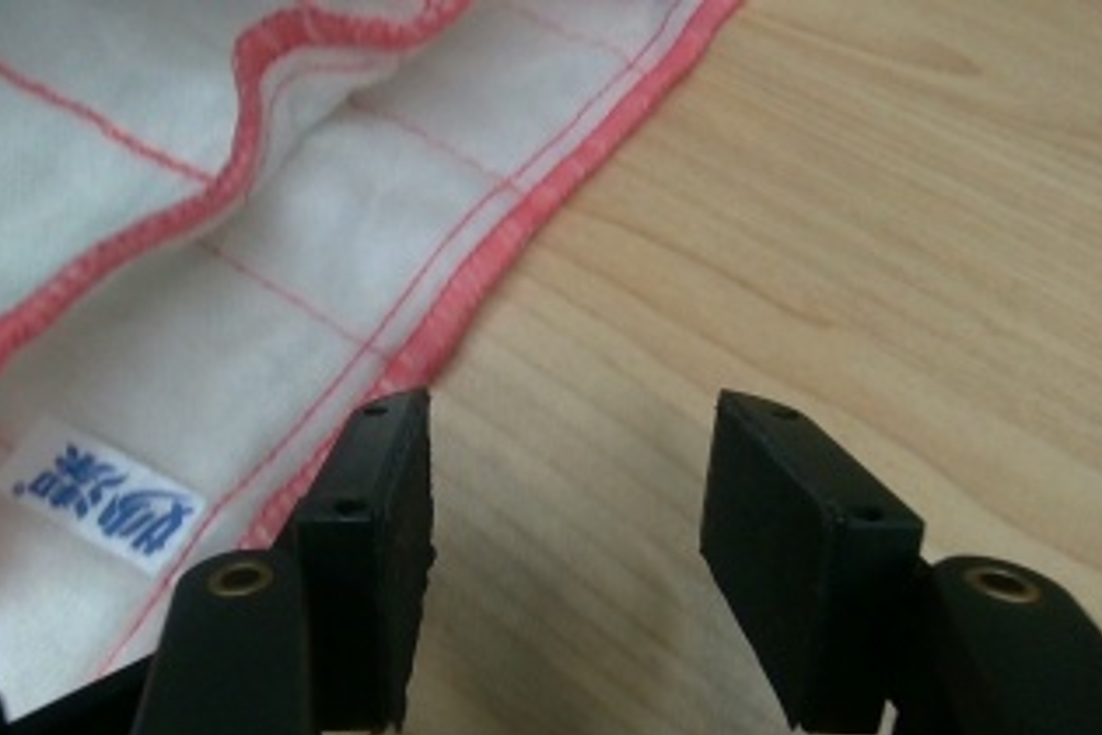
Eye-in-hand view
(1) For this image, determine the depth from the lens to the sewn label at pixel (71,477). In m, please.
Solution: It's roughly 0.116 m from the lens.
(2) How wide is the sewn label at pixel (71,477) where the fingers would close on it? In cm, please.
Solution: Somewhere near 1.3 cm.
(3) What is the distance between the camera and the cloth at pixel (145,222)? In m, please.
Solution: The depth is 0.137 m.
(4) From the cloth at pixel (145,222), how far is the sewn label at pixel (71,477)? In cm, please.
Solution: roughly 4.9 cm
